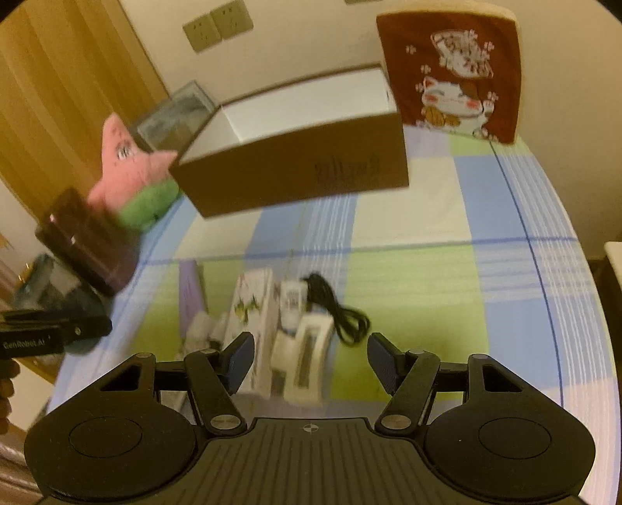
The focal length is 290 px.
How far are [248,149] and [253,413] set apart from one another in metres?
0.317

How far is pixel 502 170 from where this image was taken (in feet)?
1.145

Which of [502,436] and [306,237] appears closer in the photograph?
[502,436]

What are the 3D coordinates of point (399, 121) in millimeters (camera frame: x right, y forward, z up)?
(105, 301, 173)

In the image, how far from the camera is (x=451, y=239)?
12.36 inches

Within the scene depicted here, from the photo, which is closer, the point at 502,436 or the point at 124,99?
the point at 502,436

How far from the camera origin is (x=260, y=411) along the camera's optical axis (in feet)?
0.853

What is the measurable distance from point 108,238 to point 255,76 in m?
0.509

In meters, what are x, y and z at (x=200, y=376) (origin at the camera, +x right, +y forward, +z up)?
(-0.033, 0.077, -0.032)

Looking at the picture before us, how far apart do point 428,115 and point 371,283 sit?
34.2cm

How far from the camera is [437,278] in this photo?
11.50 inches

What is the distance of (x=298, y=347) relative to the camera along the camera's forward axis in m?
0.262

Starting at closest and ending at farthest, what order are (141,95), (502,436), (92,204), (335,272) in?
1. (502,436)
2. (335,272)
3. (92,204)
4. (141,95)

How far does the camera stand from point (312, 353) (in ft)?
0.853

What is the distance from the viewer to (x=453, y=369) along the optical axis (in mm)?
82

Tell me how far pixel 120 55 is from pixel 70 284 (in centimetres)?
56.9

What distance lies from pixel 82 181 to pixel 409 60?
64.9cm

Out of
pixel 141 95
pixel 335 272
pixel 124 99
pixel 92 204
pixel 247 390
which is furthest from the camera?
pixel 141 95

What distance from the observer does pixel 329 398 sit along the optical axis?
25.2 centimetres

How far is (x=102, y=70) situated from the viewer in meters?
0.415

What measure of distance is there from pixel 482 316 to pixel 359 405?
14.7 centimetres

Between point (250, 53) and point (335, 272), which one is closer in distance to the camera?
point (335, 272)

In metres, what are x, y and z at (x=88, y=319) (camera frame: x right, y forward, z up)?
(-0.187, 0.189, -0.043)
